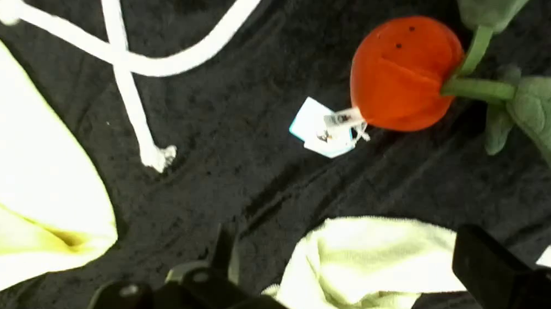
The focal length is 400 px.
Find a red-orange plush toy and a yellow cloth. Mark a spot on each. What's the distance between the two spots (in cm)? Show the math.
Red-orange plush toy: pixel (408, 57), depth ≈ 25.0 cm
Yellow cloth: pixel (17, 222), depth ≈ 36.3 cm
Offset across the image ≈ 33.3 cm
Depth offset = 36.3 - 25.0 = 11.3 cm
Distance = sqrt(offset across the image^2 + depth offset^2) = sqrt(33.3^2 + 11.3^2) = 35.2 cm
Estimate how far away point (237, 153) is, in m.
0.35
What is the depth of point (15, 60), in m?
0.33
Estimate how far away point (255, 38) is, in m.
0.32
